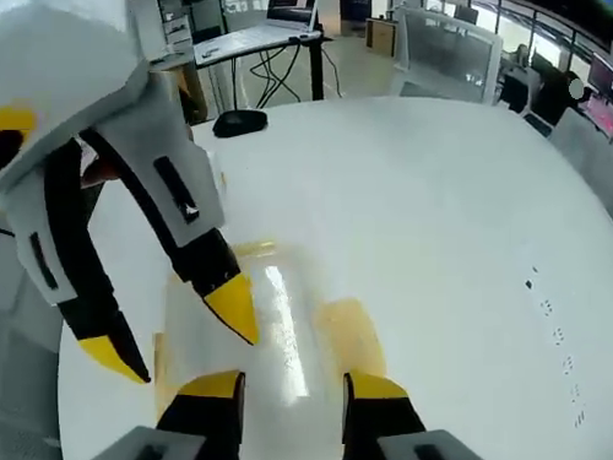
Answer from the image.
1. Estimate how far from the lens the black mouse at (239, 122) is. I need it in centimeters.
42.1 cm.
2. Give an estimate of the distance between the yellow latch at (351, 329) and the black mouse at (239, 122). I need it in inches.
15.1 in.
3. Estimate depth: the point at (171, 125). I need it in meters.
0.075 m.
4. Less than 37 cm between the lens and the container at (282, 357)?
Yes.
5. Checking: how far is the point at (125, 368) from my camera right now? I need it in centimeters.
9.4 cm.
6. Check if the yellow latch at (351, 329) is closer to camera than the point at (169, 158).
No.
